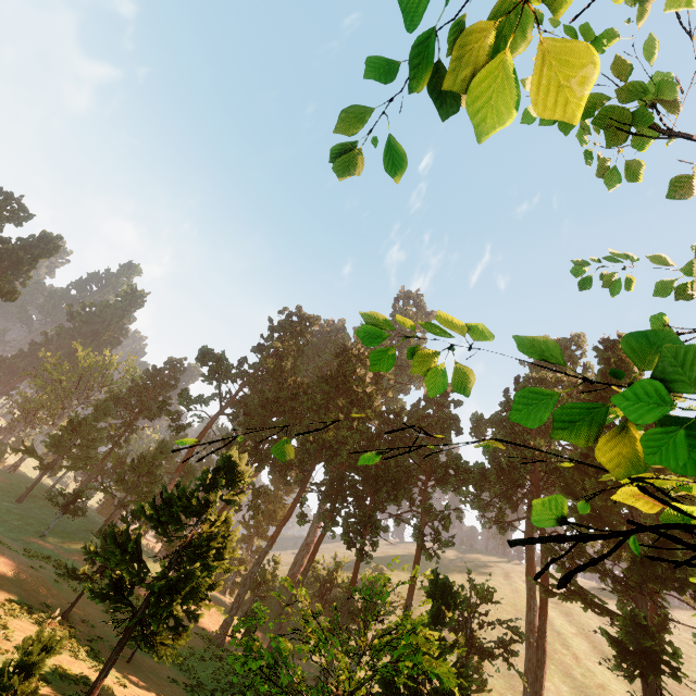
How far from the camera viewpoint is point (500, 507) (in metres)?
32.0

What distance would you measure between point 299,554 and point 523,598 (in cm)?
4077

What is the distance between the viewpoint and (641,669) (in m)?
19.2

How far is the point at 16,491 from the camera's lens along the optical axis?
1702 inches

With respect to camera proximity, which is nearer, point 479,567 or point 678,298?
point 678,298

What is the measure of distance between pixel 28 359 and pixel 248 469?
84.8 meters

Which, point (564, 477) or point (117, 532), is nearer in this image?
point (117, 532)

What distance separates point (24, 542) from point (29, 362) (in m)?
59.2

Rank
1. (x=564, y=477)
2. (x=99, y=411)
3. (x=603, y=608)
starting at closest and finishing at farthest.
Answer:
(x=603, y=608), (x=564, y=477), (x=99, y=411)

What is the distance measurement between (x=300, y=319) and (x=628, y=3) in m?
49.5

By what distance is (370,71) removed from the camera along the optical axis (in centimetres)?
220

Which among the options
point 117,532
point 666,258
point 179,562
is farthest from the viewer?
point 117,532

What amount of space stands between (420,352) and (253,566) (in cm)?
3429

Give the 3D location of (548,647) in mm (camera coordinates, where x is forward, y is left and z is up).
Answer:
(43094, -24846, -37101)

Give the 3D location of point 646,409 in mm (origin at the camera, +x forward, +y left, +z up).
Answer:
(1355, -1163, -239)

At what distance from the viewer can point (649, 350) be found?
1429 mm

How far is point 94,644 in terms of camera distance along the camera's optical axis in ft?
59.0

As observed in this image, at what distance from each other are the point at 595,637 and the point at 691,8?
6938cm

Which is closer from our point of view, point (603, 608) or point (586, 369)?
point (603, 608)

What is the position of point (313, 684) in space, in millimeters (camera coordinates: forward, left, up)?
(26875, 2646, -25993)

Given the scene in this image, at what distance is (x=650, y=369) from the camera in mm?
1481

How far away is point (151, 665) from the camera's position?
19.8m

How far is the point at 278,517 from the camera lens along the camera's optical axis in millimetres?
54375
